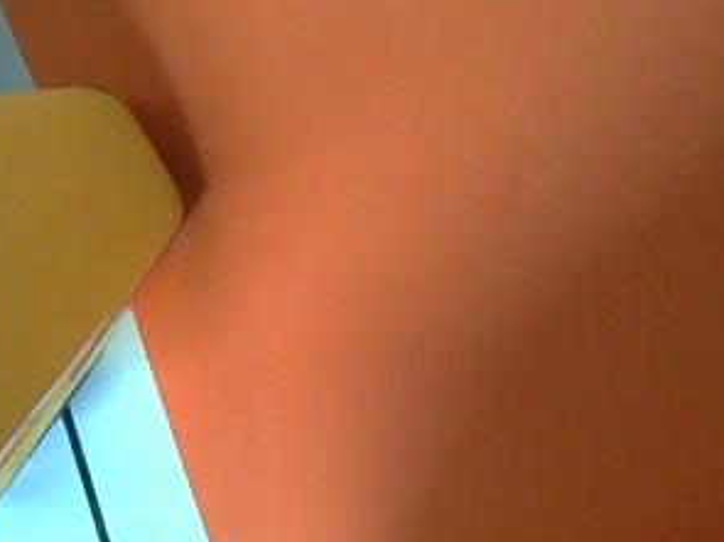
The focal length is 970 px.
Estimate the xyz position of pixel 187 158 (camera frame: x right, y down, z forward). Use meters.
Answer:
(-0.017, -0.011, 0.099)

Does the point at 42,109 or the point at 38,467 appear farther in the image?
the point at 38,467

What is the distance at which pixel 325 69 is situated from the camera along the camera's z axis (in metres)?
0.081

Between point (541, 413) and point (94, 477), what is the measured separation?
88 mm

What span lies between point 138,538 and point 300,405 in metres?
0.052

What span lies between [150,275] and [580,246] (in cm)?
5.9

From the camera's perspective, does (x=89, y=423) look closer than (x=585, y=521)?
No

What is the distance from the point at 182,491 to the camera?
0.387ft

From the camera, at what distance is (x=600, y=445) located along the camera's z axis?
2.60 inches

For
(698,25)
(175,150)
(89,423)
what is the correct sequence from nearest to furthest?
1. (698,25)
2. (175,150)
3. (89,423)

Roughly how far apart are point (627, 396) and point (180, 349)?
0.194 feet

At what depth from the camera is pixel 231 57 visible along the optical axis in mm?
90

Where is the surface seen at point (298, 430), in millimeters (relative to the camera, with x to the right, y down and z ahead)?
(-6, 16, 94)

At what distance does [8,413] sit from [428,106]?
3.9 cm

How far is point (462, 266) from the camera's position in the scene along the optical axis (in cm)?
7.3

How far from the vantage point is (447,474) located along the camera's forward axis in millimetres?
78

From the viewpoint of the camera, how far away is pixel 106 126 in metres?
0.090

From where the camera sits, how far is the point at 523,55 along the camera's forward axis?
0.066 meters

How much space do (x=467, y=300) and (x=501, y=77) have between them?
1.6 centimetres

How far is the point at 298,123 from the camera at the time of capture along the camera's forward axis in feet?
0.277

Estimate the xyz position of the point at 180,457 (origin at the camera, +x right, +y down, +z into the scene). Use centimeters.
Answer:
(-2.2, 2.3, 11.6)

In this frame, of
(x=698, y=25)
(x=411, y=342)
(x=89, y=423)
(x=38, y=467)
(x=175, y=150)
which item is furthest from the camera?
(x=38, y=467)

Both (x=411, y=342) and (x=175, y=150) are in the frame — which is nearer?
(x=411, y=342)
